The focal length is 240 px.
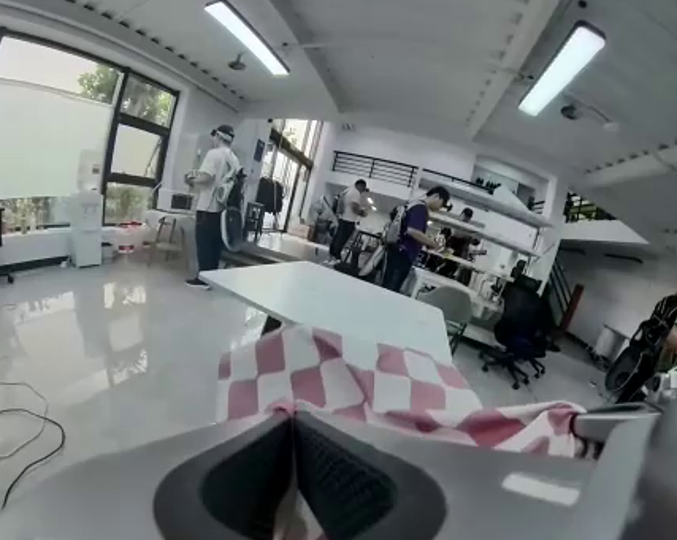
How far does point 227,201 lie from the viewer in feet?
7.01

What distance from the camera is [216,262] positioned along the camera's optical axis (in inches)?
93.55

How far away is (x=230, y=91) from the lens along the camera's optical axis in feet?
11.01

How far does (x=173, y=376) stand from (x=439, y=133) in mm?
4260

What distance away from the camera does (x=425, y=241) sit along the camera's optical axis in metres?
2.40

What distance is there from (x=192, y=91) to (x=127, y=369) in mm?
3946

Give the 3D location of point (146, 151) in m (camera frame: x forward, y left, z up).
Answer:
(2.674, 2.723, 1.874)

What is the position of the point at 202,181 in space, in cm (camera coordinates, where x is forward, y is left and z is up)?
(195.9, 124.0, 87.0)

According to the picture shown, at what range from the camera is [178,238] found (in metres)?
2.78

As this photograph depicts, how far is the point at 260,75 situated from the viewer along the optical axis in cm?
285.8

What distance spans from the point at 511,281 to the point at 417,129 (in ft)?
8.09

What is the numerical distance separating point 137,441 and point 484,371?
314.1 cm

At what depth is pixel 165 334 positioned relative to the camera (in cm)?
138.9

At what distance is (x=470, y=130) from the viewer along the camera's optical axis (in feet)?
10.06

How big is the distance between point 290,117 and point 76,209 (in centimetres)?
346.1

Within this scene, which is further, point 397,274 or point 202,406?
point 397,274

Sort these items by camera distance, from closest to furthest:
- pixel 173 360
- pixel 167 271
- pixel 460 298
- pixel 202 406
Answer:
pixel 202 406, pixel 173 360, pixel 460 298, pixel 167 271

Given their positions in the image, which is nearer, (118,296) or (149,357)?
(149,357)

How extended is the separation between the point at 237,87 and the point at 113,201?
8.819 ft

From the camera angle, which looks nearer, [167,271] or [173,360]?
[173,360]

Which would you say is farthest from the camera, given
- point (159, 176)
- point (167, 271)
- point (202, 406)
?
point (159, 176)

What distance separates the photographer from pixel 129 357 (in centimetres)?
105.0

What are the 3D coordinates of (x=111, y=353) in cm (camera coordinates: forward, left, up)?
(99.6, 136.9, -49.8)
